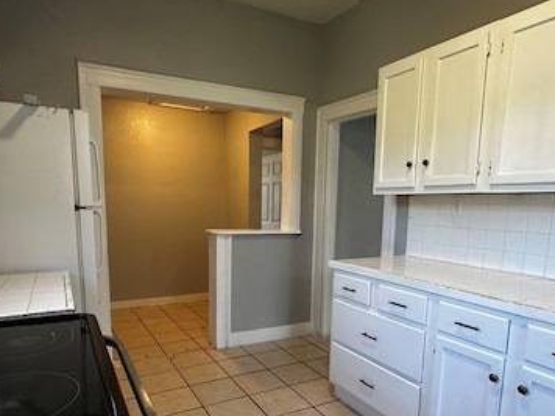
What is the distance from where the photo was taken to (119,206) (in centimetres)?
462

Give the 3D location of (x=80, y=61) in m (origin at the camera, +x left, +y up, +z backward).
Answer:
(1.27, 0.91, -2.80)

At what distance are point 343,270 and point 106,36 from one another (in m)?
2.18

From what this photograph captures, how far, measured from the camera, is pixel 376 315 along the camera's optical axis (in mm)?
2108

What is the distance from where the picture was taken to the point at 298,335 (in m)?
3.67

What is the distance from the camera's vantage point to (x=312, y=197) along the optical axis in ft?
12.0

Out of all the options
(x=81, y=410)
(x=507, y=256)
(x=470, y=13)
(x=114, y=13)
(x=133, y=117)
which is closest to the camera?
(x=81, y=410)

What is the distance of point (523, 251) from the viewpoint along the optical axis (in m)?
2.04

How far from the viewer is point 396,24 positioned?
9.81 feet

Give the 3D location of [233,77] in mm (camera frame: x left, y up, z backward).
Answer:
(343, 971, -3336)

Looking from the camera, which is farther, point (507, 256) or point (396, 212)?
point (396, 212)

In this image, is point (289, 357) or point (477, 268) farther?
point (289, 357)

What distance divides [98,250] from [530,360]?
2.45 metres

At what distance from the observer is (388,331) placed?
202 cm

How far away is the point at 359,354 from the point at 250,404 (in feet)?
2.47

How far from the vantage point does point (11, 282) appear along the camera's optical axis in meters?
1.85

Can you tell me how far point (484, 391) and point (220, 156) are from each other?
4.21 m

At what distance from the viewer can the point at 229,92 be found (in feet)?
10.9

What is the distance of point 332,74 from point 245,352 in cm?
242

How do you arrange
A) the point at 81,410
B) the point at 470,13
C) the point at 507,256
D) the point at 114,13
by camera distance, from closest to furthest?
the point at 81,410
the point at 507,256
the point at 470,13
the point at 114,13

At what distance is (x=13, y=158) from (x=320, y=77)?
2.48m

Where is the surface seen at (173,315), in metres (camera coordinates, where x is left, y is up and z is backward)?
(1.13, -1.20, -4.33)

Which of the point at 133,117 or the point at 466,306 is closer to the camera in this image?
the point at 466,306
